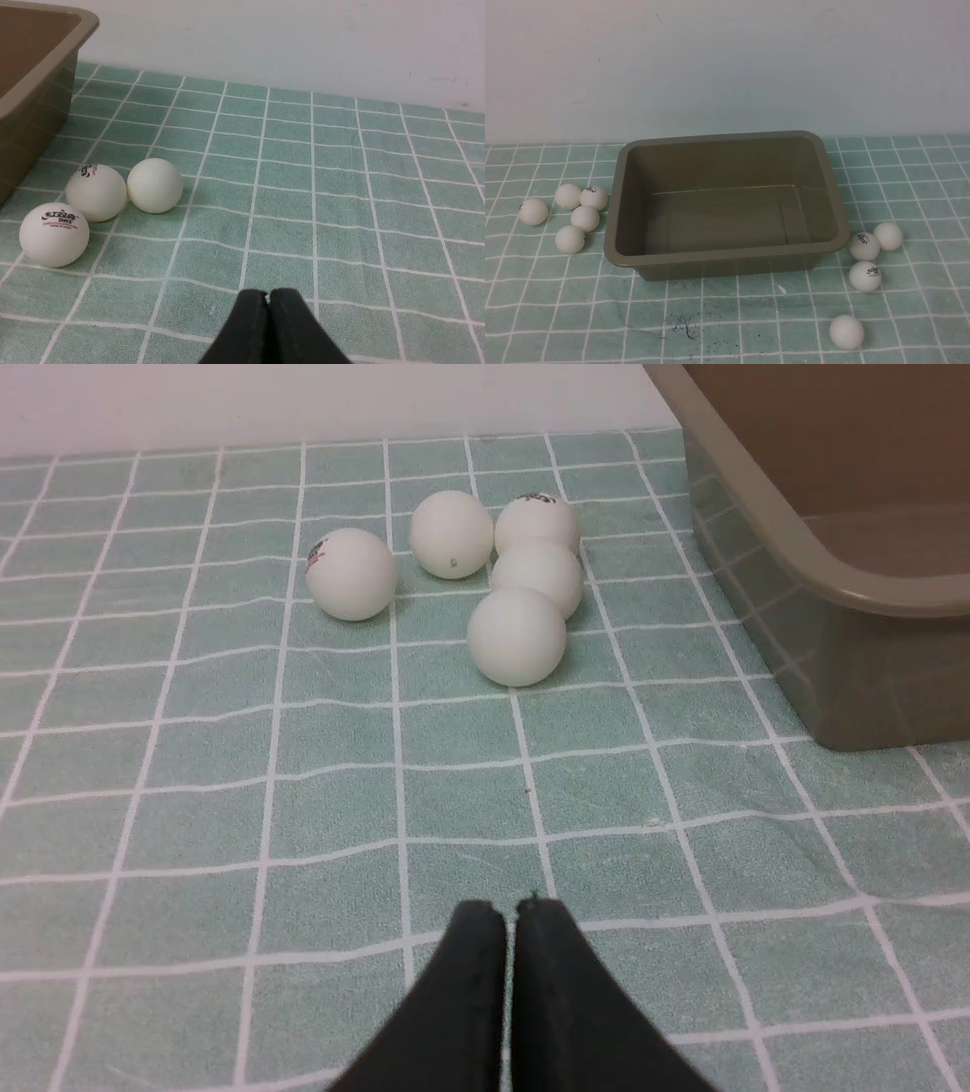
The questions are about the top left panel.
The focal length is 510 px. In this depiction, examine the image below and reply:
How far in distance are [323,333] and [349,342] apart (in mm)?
227

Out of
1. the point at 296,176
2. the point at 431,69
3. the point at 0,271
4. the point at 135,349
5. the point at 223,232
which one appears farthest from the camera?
the point at 431,69

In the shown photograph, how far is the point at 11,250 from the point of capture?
34.6 centimetres

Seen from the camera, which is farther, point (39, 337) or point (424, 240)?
point (424, 240)

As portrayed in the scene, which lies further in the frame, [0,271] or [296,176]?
[296,176]

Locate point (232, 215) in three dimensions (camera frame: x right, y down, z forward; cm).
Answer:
(-0.8, 2.6, 39.3)

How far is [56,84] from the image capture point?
1.382 feet

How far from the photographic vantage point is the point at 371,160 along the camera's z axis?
0.478 metres

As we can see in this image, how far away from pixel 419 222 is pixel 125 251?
0.227m

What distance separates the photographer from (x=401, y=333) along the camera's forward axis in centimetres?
31.2

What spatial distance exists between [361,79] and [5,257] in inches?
16.16

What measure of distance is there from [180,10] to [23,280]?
0.346 meters

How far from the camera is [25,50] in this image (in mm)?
483

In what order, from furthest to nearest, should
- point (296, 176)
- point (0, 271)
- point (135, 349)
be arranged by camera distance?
1. point (296, 176)
2. point (0, 271)
3. point (135, 349)

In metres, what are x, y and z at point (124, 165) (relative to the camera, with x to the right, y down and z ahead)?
(-0.100, -0.014, 0.437)

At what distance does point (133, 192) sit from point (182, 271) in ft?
0.230

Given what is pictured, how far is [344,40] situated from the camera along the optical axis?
557 mm

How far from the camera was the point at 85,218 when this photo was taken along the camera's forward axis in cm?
33.3

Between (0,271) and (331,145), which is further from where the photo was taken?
(331,145)

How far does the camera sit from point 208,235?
1.225 feet

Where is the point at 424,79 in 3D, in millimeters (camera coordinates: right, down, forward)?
(203, -114, 574)

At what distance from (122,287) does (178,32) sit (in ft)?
1.112

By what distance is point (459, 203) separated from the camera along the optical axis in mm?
431
